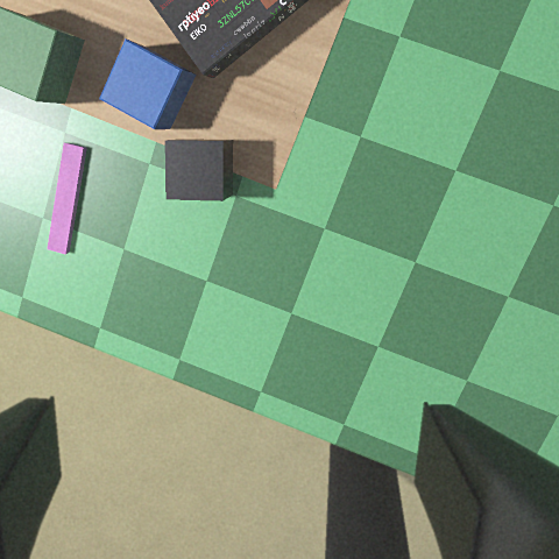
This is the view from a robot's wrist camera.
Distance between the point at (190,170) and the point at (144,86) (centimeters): 4.5 cm
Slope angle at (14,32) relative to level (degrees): 0 deg
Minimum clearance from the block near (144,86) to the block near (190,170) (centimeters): 0.7 cm
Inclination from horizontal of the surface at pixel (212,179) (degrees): 0 deg
